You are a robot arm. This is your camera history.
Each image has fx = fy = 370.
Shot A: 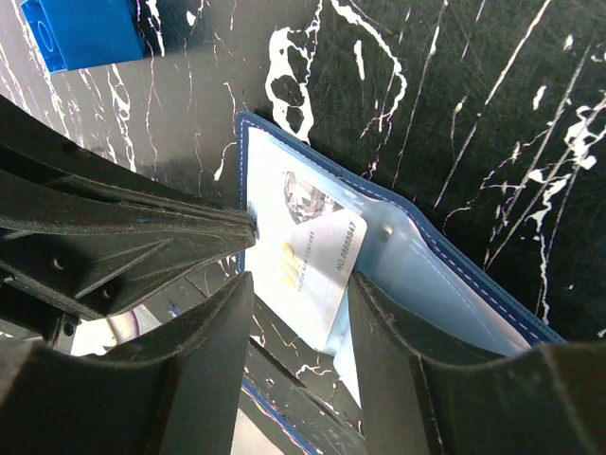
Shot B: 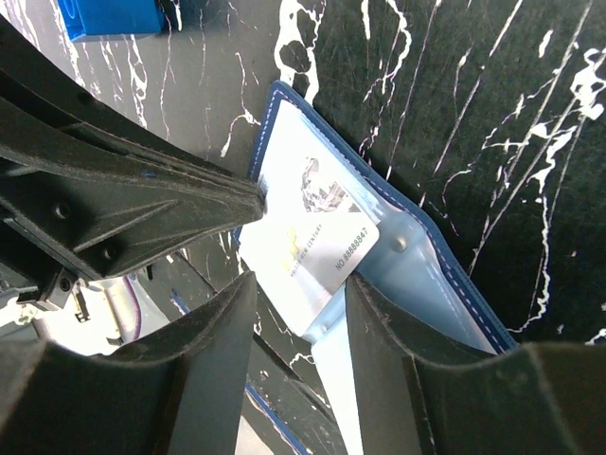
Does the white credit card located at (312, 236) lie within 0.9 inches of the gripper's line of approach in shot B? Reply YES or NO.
YES.
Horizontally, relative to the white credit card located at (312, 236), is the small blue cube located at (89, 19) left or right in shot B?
Left.
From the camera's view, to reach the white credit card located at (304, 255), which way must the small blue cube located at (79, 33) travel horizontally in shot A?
Right.
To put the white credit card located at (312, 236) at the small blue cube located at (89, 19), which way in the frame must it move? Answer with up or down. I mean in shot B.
Up.
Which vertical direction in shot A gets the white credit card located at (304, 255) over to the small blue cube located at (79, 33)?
Up.
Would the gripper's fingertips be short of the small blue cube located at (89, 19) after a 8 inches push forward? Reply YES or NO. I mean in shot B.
NO.
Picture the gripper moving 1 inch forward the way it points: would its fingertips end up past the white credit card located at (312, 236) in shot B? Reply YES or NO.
YES.
